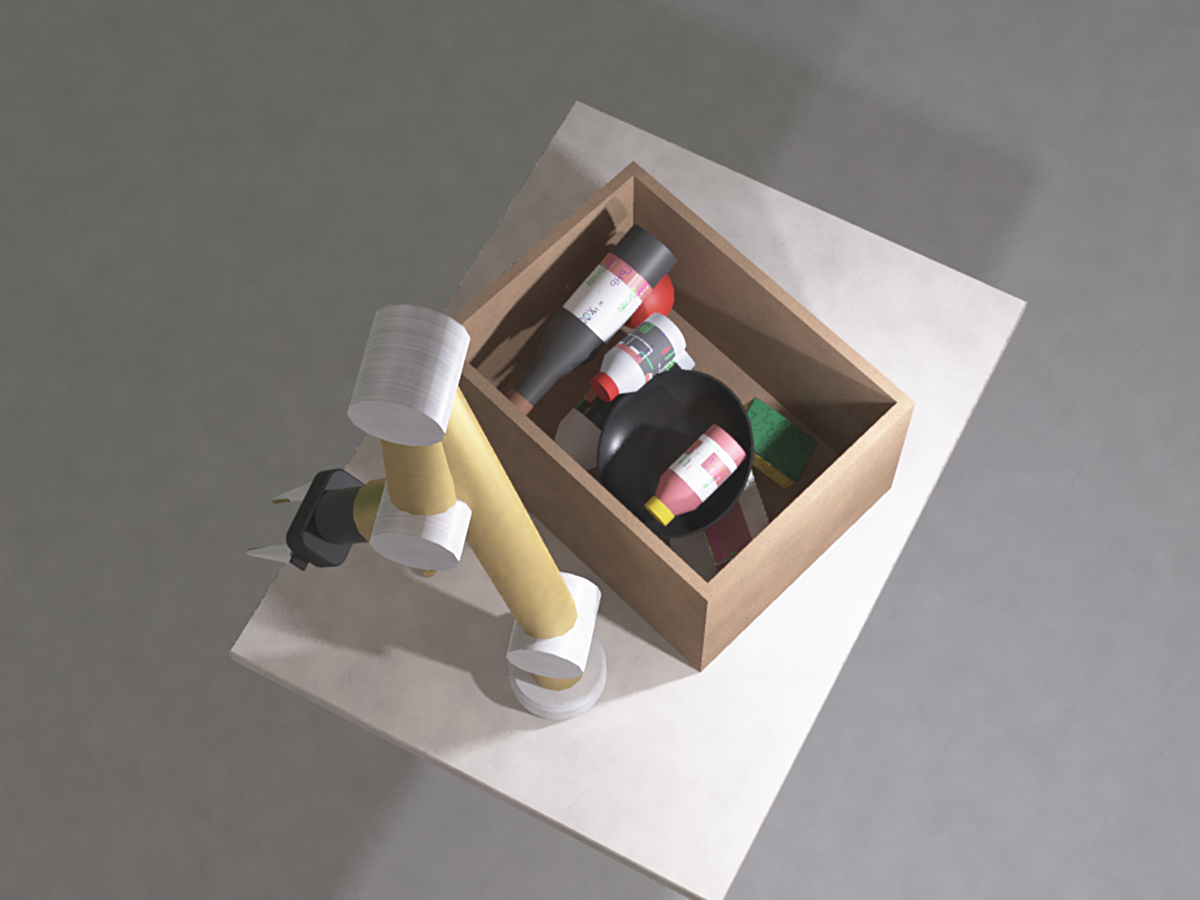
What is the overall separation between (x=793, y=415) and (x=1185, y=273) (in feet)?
4.202

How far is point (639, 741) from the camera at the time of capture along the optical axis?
7.583 ft

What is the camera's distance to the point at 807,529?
225.2 centimetres

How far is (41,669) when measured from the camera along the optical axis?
3247 mm

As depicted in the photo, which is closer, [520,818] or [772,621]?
[772,621]

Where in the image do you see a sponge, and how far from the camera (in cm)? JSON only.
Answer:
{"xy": [778, 444], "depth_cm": 238.5}

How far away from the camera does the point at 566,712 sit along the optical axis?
2298mm

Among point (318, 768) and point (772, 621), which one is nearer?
point (772, 621)

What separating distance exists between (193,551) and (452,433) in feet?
5.359

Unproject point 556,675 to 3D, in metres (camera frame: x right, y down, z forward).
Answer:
(-0.043, 0.225, 2.207)

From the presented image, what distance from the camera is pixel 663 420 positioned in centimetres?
233.6

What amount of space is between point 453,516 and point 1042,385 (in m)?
1.764

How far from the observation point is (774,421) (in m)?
2.392

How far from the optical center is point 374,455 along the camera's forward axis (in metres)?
2.447

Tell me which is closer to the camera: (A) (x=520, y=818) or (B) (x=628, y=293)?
(B) (x=628, y=293)

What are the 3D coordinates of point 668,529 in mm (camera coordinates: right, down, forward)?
(71, 82, 2288)

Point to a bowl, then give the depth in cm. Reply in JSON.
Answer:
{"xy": [663, 437], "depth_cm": 233.5}

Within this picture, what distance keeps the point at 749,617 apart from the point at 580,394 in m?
0.329

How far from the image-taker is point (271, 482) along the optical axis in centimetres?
336.6
